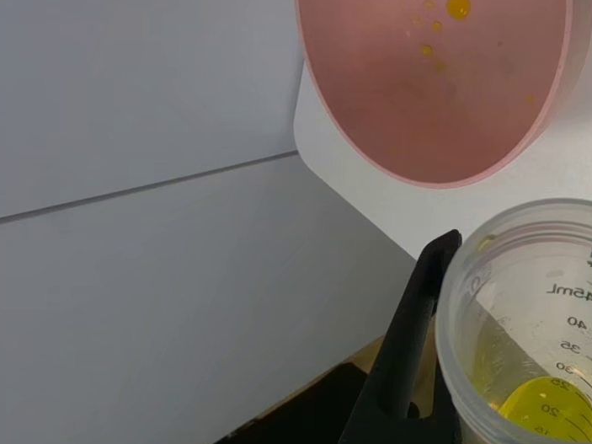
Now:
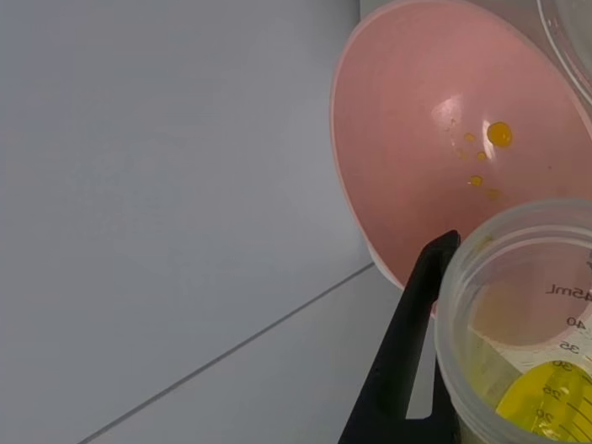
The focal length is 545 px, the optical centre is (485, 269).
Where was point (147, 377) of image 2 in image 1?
[26, 189]
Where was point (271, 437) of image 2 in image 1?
[148, 319]
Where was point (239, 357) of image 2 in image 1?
[134, 207]
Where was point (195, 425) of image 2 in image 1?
[68, 271]
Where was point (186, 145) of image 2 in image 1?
out of view
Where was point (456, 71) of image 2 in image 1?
out of view
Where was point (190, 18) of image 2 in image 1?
out of view
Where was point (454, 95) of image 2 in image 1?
out of view
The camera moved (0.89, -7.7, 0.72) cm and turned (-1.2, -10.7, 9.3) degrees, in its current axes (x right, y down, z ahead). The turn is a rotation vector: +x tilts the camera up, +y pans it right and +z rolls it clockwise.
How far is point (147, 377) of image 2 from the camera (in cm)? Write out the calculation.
Same point in image 1: (26, 189)
Lens distortion: too large to triangulate
Estimated depth: about 31.9 cm
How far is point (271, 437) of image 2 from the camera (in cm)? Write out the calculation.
Same point in image 1: (148, 319)
Lens distortion: small
Without the rotation = (148, 319) rotated by (1.2, 10.7, -9.3) degrees = (286, 345)
Shift in y = 345 - 437 = -92 px
Pixels from centre = 345 - 269 = 76 px
Depth = (focal length * move down - pixels from centre * move ahead) / shift = (545 * (-7.7) - 76 * 0.72) / (-92) = (-4196.5 - 54.72) / (-92) = -4251.22 / (-92) = 46.2 cm
